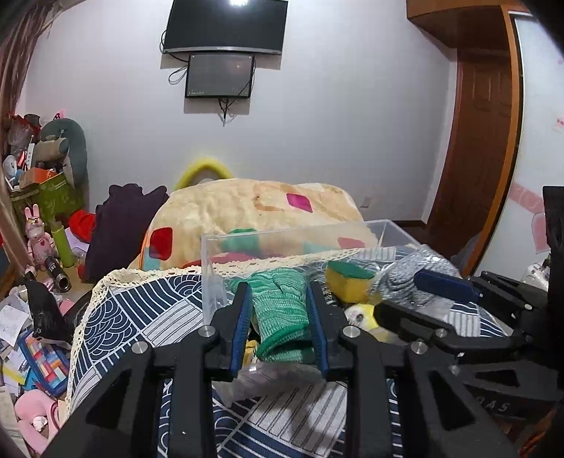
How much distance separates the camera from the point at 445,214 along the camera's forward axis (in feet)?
5.96

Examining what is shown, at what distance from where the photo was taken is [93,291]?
238 mm

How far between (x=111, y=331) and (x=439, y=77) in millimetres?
2593

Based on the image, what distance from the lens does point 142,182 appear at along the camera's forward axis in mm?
1297

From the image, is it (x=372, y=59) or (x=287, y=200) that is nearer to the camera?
(x=287, y=200)

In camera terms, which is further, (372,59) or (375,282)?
(372,59)

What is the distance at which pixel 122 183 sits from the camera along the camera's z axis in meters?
1.25

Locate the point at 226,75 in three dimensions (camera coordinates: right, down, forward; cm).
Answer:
(-32.1, -89.3, 106.8)

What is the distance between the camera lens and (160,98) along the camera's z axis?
1.08 metres

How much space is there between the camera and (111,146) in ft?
3.63

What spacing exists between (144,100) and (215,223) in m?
1.12

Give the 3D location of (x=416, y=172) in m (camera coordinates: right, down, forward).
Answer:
(1.278, -0.542, 1.835)

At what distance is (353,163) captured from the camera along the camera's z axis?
1.64 m

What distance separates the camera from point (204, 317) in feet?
0.46

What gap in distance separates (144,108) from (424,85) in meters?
2.21

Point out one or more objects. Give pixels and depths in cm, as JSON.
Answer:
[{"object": "green knit glove", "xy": [280, 307], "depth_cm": 13.5}]

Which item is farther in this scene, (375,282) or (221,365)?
(375,282)

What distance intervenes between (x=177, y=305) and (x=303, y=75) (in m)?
1.50
